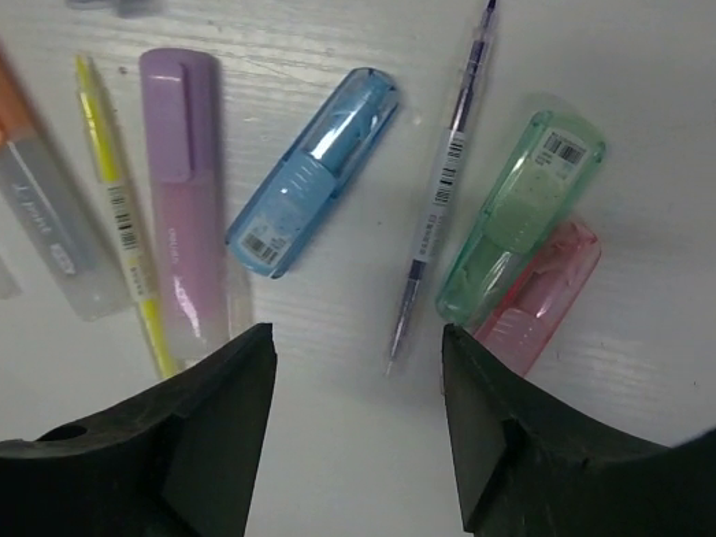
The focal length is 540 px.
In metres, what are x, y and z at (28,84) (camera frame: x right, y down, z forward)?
(-0.124, -0.069, 0.204)

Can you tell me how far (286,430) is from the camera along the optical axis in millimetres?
238

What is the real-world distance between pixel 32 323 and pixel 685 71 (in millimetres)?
275

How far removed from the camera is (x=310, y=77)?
19.1 centimetres

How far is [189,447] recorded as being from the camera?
0.086 meters

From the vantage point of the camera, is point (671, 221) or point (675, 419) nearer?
point (671, 221)

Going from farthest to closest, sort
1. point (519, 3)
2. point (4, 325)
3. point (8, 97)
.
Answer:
point (4, 325) → point (8, 97) → point (519, 3)

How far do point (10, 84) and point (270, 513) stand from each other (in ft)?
0.688

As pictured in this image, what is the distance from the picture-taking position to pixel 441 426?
22.8 centimetres

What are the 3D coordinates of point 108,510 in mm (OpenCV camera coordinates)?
(-28, 27, 61)

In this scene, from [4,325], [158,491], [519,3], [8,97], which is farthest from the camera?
[4,325]

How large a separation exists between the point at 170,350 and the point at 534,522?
19.5 cm

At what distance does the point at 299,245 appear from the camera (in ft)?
0.661

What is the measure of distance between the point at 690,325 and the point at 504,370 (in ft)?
0.445

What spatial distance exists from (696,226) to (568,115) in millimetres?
64

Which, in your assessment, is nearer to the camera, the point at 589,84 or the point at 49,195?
the point at 589,84

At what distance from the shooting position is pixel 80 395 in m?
0.246

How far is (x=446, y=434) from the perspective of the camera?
0.229 meters

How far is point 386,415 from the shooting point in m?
0.230

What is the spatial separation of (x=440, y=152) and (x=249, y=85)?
0.073 metres

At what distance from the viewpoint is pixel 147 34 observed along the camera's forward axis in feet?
0.636

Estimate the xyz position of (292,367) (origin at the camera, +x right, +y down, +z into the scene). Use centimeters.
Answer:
(-2.8, 4.2, 22.8)
